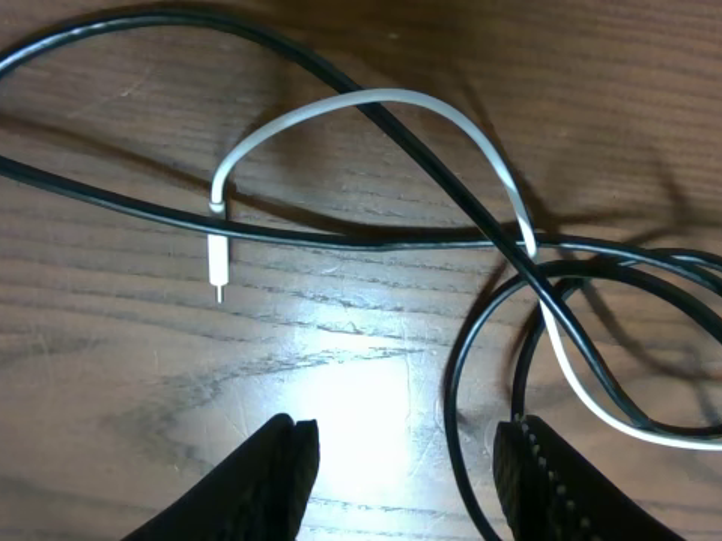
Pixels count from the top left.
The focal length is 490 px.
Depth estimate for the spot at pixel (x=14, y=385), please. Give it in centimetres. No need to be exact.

Close to 17 centimetres.

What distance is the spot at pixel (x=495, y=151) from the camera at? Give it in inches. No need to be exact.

It's about 6 inches away.

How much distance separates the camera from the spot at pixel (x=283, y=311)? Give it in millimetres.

About 163 millimetres.

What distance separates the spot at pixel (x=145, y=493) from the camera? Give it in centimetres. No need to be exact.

Roughly 19 centimetres from the viewpoint.

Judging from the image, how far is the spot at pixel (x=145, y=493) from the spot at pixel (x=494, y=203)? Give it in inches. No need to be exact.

They're about 6 inches apart.

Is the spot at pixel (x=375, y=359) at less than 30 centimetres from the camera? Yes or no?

Yes

